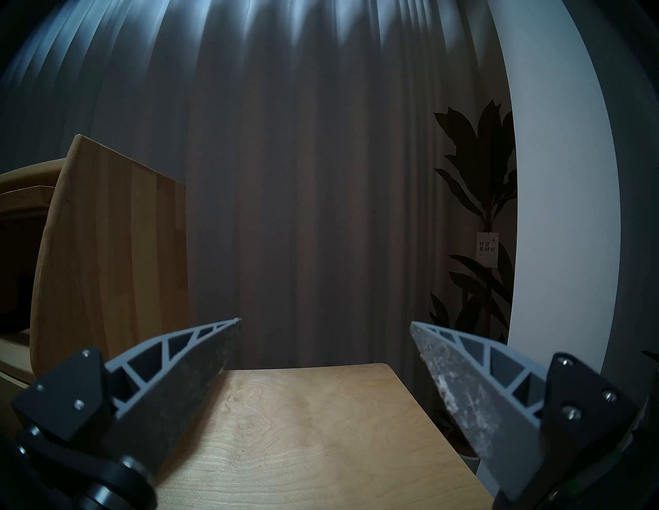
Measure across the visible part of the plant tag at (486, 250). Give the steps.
Real size ≈ 12.5 cm
Opposite edges: (486, 267), (488, 232)
Size in pixels = sqrt((488 - 486)^2 + (267 - 232)^2) = 35 px
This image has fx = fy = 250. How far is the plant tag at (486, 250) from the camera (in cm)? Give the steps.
Distance from the camera = focal length * real size / size in pixels = 250 * 12.5 / 35 = 89.3 cm
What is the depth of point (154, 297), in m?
0.37
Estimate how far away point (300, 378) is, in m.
0.49
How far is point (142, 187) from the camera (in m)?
0.34
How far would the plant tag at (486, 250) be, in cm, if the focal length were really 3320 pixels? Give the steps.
Distance from the camera = focal length * real size / size in pixels = 3320 * 12.5 / 35 = 1185.7 cm
